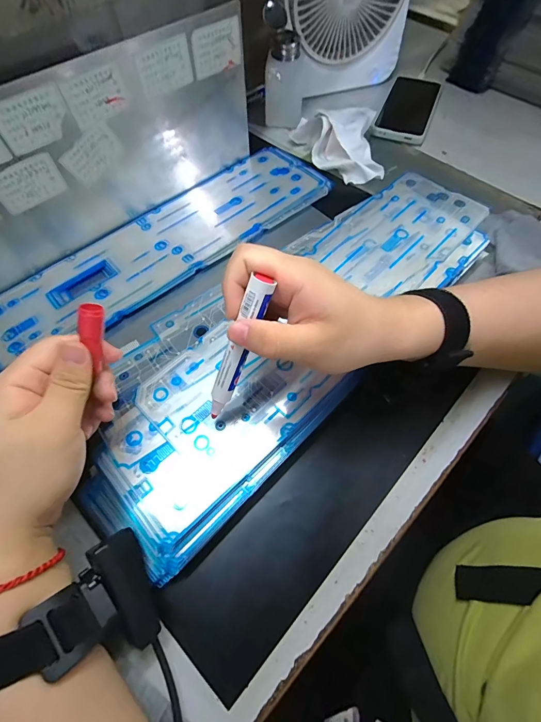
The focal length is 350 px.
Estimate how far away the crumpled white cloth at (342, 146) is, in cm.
46.7
